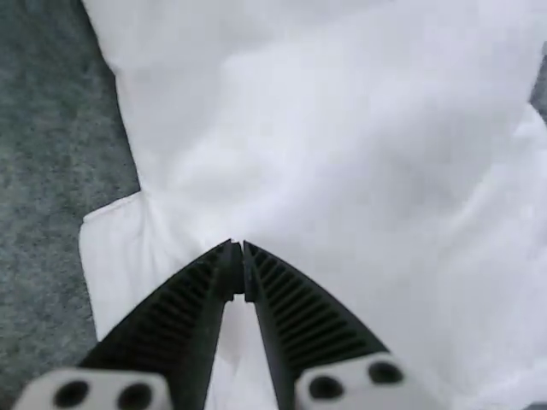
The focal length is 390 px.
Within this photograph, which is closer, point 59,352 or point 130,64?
point 130,64

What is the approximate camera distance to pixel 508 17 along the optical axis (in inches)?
5.61

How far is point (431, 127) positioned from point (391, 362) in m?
0.101

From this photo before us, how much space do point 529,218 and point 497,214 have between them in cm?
1.3

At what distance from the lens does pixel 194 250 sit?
0.147 meters

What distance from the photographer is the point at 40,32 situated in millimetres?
123

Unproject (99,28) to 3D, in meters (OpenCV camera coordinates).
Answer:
(-0.054, -0.055, 0.125)

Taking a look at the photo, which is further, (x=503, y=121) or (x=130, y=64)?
(x=503, y=121)

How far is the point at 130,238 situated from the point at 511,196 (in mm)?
156

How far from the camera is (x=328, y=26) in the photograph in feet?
0.449

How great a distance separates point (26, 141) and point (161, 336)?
89mm

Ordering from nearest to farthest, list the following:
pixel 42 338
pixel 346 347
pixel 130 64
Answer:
pixel 346 347, pixel 130 64, pixel 42 338

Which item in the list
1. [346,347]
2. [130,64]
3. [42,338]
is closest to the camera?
[346,347]

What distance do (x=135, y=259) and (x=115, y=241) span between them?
1.0 centimetres

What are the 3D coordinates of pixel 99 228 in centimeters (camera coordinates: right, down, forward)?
(-6.3, 1.1, 14.6)

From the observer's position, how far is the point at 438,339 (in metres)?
0.166

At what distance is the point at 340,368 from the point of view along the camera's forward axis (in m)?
0.077

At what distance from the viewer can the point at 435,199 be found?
16.1 centimetres

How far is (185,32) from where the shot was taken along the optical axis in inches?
5.07

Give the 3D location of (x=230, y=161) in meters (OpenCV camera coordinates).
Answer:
(-0.014, -0.014, 0.145)

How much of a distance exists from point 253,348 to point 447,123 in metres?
0.120

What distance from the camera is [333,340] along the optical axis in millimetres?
88
